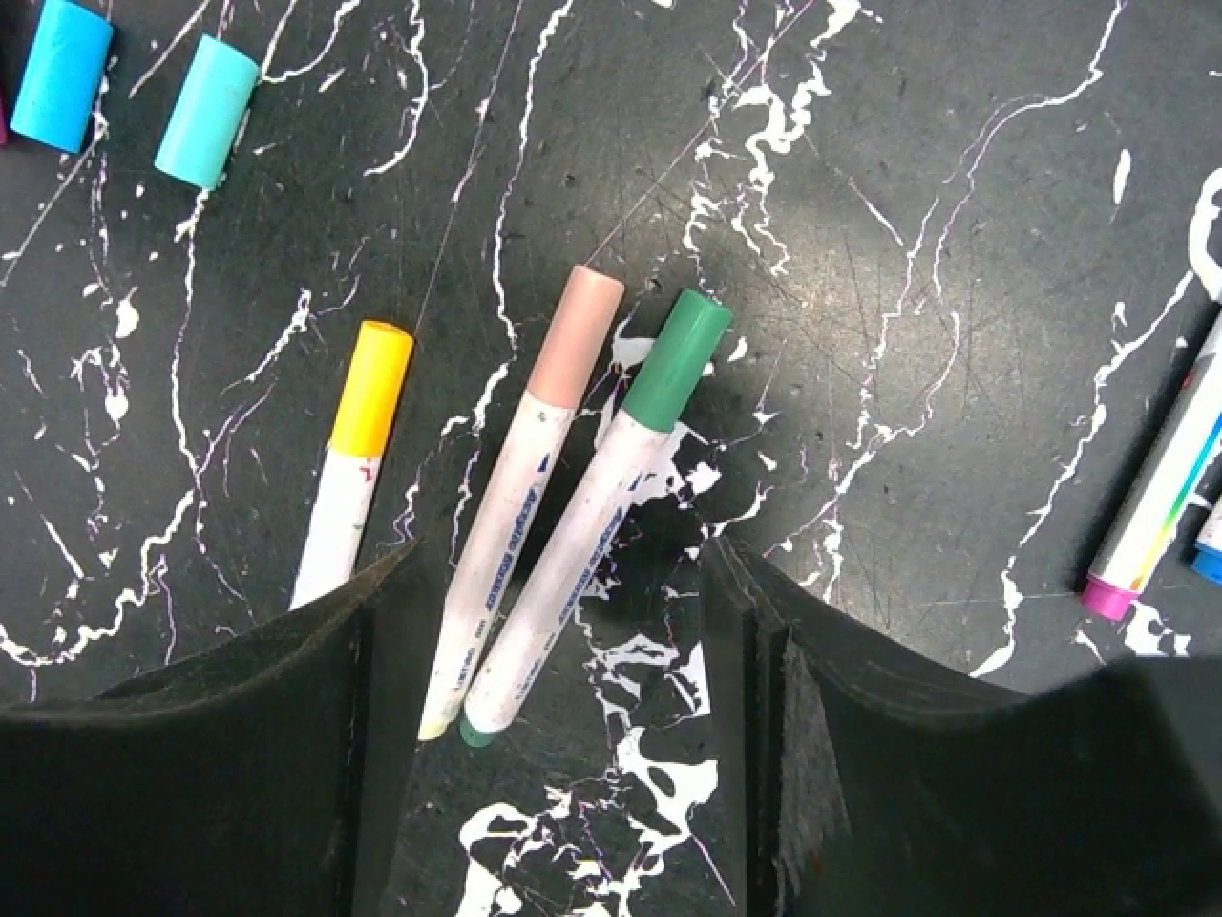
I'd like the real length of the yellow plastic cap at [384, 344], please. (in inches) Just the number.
1.2
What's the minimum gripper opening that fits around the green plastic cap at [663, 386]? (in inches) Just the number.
0.5
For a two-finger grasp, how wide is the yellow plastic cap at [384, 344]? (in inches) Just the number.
0.5
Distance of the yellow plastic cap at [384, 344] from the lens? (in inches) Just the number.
6.7
